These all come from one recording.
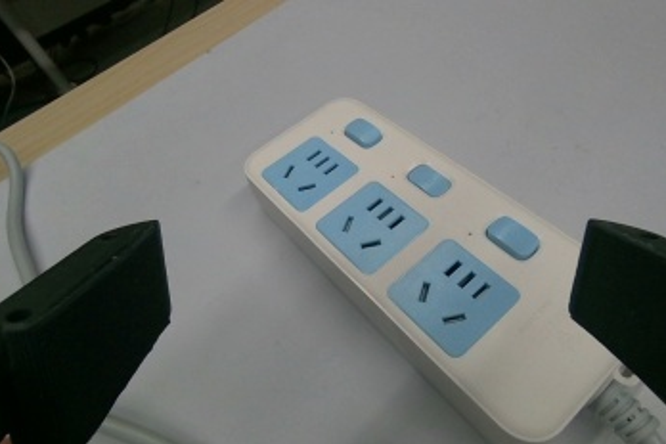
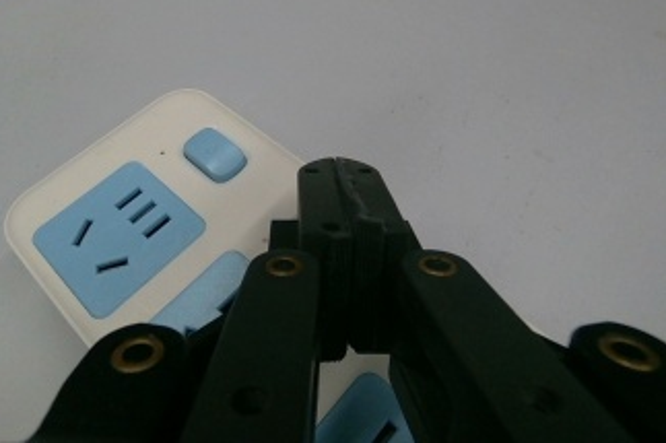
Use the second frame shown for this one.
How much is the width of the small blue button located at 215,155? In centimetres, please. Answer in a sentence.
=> I'd estimate 1.2 cm.
